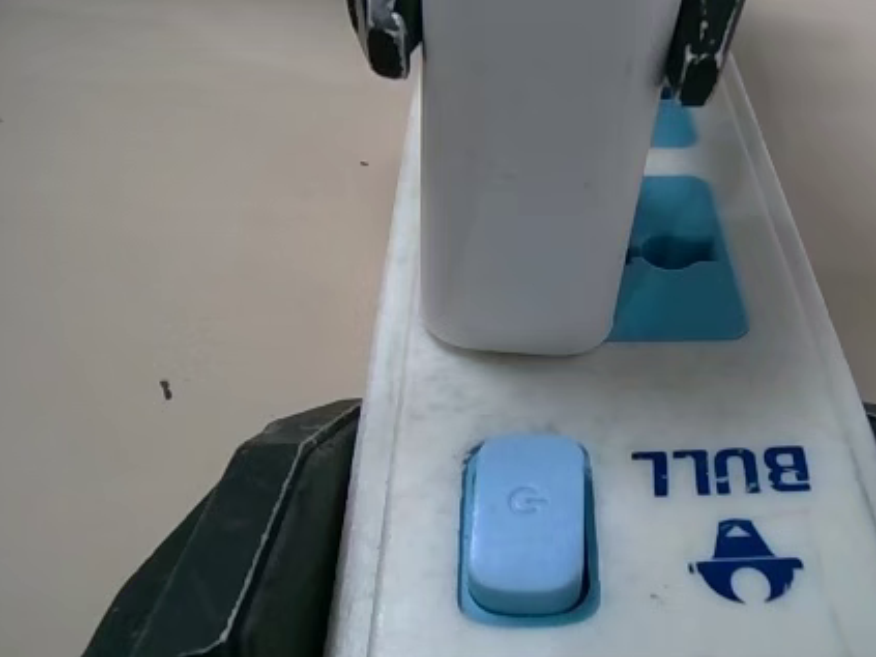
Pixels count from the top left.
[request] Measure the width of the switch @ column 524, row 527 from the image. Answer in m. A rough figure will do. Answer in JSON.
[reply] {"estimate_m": 0.01}
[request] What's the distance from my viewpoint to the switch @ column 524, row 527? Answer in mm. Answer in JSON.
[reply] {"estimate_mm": 72}
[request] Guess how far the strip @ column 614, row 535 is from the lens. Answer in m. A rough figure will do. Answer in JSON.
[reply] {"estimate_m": 0.08}
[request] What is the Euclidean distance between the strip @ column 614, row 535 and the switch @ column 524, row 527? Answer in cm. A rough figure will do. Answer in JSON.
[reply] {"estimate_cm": 1}
